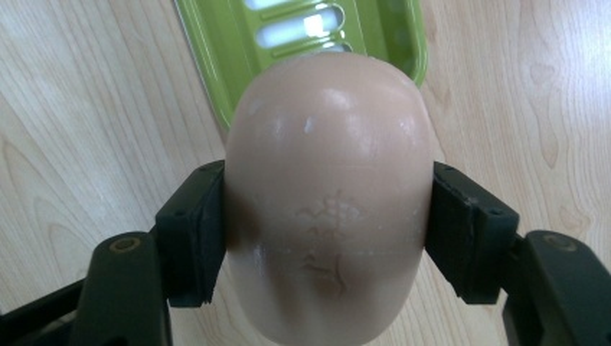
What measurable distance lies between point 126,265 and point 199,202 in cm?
1.9

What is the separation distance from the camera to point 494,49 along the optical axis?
16.9cm

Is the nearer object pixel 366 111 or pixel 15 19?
pixel 366 111

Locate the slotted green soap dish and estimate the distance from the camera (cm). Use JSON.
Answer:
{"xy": [218, 65], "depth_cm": 12.7}

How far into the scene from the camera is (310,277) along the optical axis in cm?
8.1

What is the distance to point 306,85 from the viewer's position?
0.240 ft

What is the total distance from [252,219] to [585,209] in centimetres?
22.8

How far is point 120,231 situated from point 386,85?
162 mm

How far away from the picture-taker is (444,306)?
207 millimetres

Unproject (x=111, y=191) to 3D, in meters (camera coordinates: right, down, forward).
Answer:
(-0.102, 0.010, 0.165)

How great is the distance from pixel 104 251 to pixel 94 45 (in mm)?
128

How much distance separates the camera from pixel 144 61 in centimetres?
15.2

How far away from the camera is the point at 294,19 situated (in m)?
0.15

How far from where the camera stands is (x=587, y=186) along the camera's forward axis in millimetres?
195

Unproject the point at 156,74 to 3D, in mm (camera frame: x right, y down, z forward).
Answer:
(-73, -48, 153)

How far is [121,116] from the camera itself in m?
0.16

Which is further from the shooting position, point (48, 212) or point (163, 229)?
point (48, 212)

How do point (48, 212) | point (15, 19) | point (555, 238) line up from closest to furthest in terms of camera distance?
point (555, 238) < point (15, 19) < point (48, 212)
